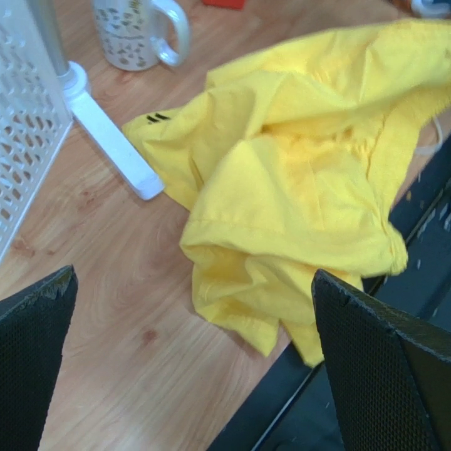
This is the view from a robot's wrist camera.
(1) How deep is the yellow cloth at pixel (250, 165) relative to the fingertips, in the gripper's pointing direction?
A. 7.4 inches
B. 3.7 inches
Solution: A
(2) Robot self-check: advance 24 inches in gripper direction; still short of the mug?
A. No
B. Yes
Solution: A
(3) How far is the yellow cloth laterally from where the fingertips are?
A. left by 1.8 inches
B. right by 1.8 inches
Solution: B
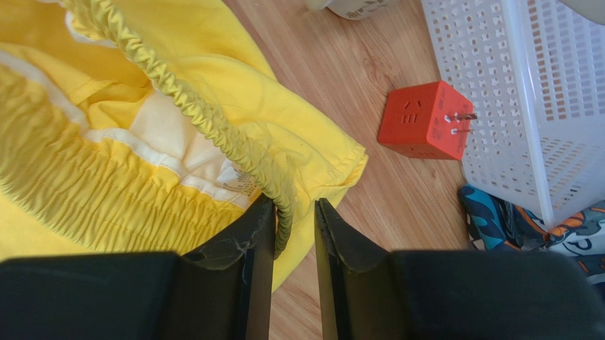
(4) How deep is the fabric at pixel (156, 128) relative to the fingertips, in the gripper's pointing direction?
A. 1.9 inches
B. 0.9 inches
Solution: A
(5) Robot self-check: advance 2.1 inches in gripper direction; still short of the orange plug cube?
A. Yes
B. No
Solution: A
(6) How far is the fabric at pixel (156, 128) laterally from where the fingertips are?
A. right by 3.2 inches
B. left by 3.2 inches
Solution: B
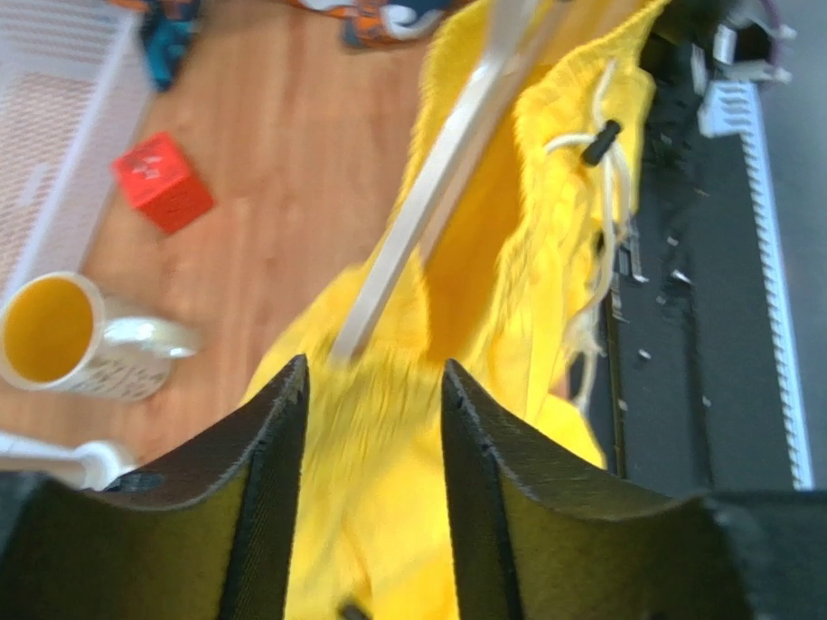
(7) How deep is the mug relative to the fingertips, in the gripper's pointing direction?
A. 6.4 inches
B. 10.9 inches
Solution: A
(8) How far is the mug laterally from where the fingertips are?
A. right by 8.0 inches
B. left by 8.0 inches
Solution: B
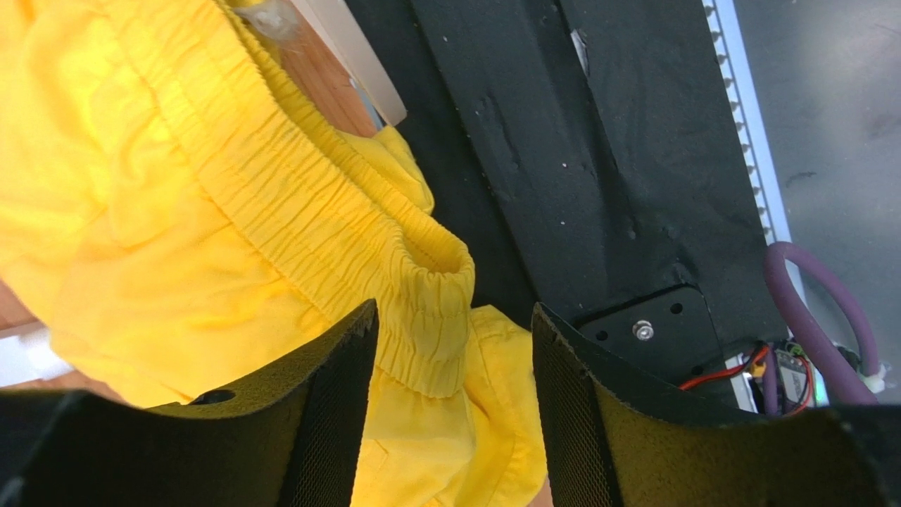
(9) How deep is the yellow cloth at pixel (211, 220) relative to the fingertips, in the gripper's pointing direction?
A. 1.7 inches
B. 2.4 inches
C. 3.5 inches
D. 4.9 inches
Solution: A
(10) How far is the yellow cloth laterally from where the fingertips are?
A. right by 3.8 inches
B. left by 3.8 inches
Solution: B
